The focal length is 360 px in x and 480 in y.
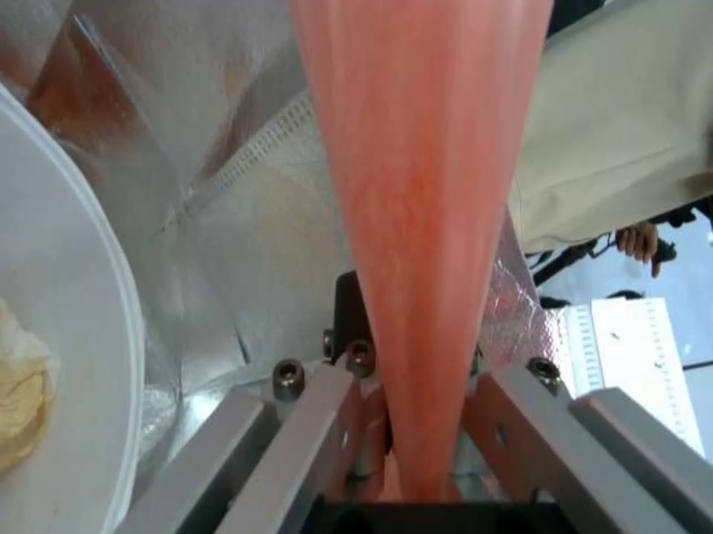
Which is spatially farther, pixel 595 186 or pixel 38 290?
pixel 595 186

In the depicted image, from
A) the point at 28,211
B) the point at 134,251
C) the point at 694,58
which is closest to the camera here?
the point at 28,211

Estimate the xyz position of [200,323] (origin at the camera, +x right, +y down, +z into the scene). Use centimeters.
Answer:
(-12.6, 3.4, 28.4)

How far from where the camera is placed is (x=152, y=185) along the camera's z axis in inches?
9.95

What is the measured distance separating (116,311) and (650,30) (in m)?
0.812

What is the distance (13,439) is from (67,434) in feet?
0.082

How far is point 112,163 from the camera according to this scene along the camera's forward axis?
9.96 inches

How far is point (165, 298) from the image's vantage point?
11.23 inches

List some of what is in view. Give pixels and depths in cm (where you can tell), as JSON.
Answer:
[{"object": "white bowl", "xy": [52, 357], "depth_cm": 22.0}, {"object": "cup", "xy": [424, 209]}]

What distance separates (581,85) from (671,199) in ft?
0.725

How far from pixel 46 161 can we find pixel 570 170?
0.723m

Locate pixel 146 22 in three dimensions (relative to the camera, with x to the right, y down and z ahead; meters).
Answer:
(-0.118, -0.102, 0.197)

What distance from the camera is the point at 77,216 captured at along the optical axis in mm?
213

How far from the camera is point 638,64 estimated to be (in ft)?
1.989

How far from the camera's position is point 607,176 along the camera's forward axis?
637 mm

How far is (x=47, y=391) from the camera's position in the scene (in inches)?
8.64

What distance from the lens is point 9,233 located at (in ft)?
0.671

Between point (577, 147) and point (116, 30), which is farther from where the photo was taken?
point (577, 147)
